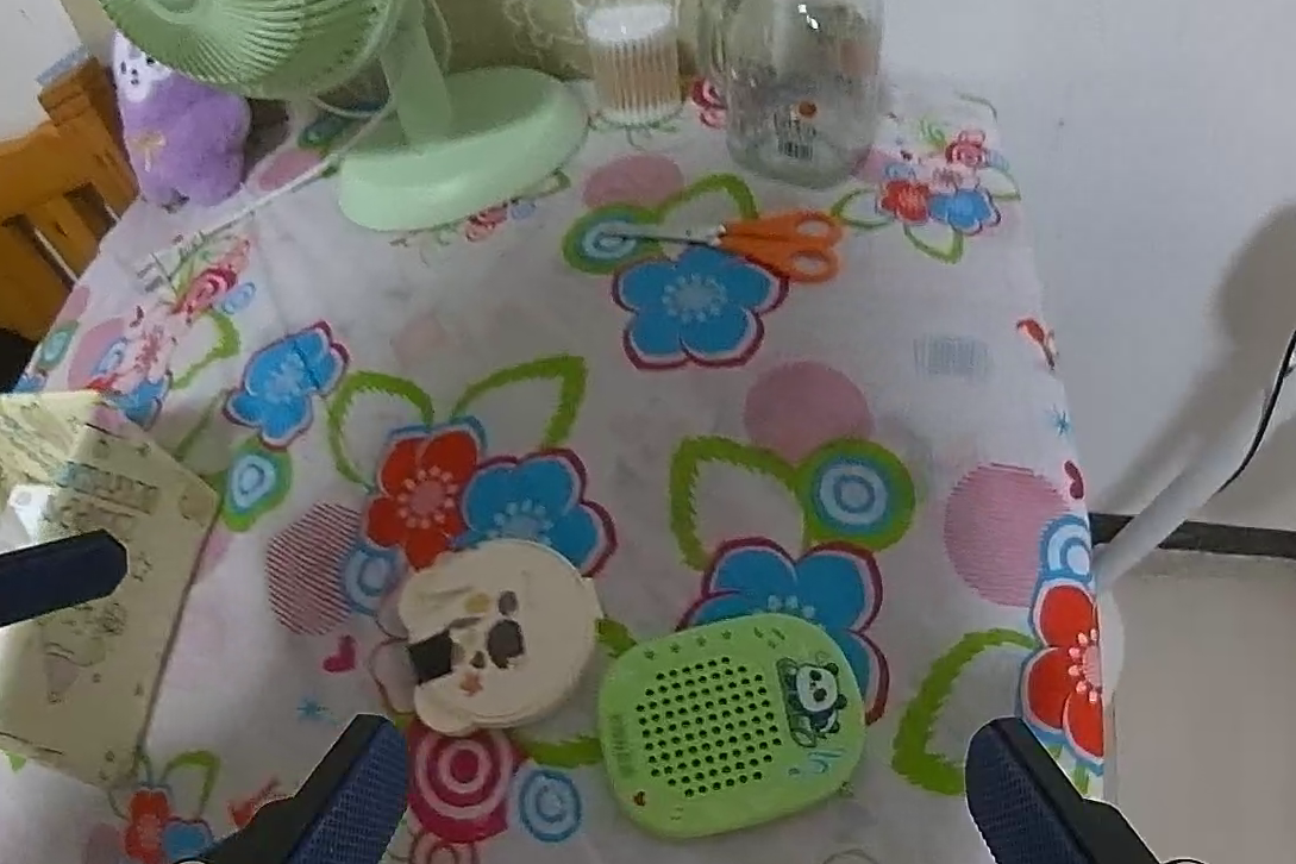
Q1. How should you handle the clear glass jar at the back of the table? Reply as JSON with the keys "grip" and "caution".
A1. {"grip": "gentle but secure, around the sides", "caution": "move slowly and avoid knocking it, as it could break"}

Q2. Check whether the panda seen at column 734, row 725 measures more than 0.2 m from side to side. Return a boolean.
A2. False

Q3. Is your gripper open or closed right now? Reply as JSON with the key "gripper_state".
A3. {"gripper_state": "open"}

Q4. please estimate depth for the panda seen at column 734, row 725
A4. 0.24 m

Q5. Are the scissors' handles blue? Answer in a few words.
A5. No, they're orange.

